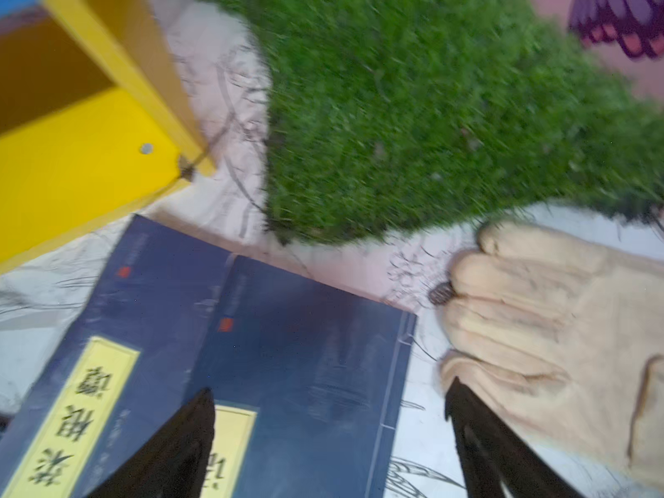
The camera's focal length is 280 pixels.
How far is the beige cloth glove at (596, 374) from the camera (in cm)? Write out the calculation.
Real span ≈ 13.4 cm
Edge pixels: (576, 451), (628, 254)
Span in pixels = √((628 - 576)² + (451 - 254)²) = 204 px
Distance from the camera = focal length · real span / span in pixels = 280 · 13.4 / 204 = 18.4 cm
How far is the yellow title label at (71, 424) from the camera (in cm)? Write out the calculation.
Real span ≈ 3.3 cm
Edge pixels: (48, 412), (98, 439)
Span in pixels = √((98 - 48)² + (439 - 412)²) = 57 px
Distance from the camera = focal length · real span / span in pixels = 280 · 3.3 / 57 = 16.2 cm
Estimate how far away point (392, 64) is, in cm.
20.1
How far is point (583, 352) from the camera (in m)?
0.19
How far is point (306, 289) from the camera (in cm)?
19.8
